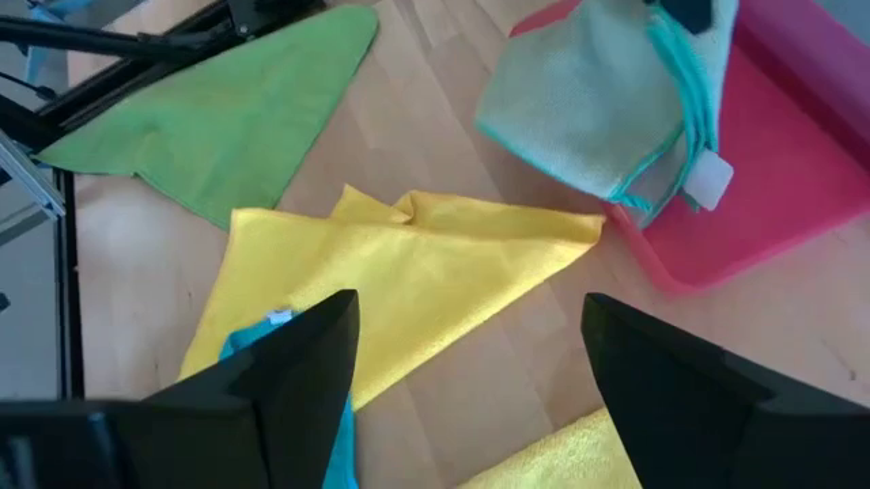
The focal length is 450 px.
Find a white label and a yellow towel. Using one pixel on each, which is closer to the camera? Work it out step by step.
White label: pixel (708, 181), depth: about 28.6 cm
Yellow towel: pixel (439, 256), depth: about 38.6 cm
Depths: 28.6 < 38.6
Closer to the camera: white label
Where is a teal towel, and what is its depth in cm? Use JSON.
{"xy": [343, 459], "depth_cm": 34.7}
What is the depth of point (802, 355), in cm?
29.6
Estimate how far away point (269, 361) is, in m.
0.07
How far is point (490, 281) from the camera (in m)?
0.36
